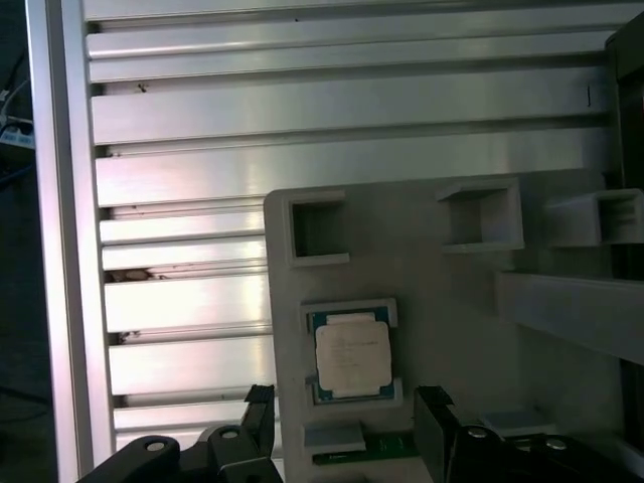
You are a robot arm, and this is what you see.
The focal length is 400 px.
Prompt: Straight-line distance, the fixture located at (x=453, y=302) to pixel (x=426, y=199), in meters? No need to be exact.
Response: 0.07 m

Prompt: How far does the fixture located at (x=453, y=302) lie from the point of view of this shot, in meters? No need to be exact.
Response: 0.25 m

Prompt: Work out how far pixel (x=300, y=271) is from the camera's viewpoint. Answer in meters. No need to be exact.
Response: 0.25 m

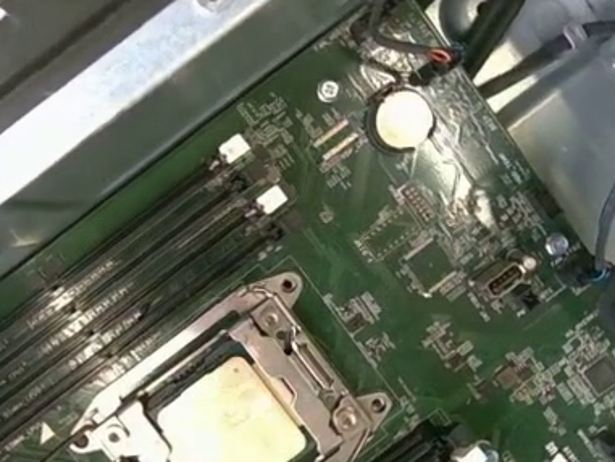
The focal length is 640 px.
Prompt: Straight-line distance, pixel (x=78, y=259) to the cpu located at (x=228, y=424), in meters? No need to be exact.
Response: 0.08 m

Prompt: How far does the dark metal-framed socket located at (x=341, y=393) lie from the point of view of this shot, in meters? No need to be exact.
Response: 0.23 m

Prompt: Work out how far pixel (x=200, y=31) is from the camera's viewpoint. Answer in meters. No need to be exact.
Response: 0.08 m

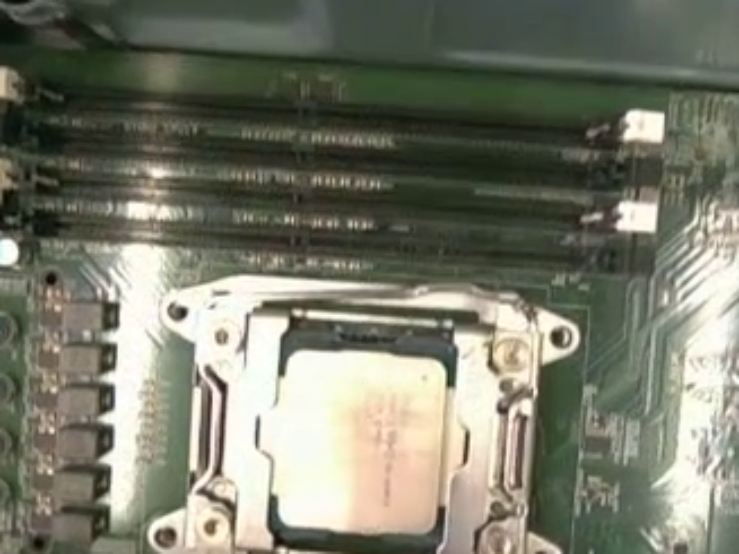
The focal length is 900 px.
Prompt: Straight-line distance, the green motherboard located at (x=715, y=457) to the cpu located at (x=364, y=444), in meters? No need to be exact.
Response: 0.09 m

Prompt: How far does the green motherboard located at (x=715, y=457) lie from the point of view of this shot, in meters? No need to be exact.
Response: 0.22 m

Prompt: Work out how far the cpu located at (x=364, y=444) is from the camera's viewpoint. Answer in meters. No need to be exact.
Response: 0.21 m

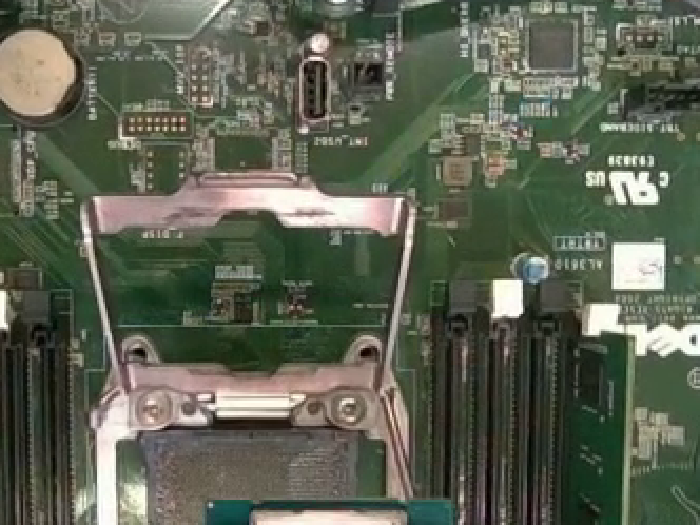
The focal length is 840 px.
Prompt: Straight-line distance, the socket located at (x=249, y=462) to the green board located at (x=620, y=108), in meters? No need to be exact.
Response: 0.13 m

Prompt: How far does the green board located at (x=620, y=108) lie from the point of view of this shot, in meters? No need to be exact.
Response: 0.21 m

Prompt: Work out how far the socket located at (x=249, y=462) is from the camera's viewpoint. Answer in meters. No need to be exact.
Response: 0.20 m

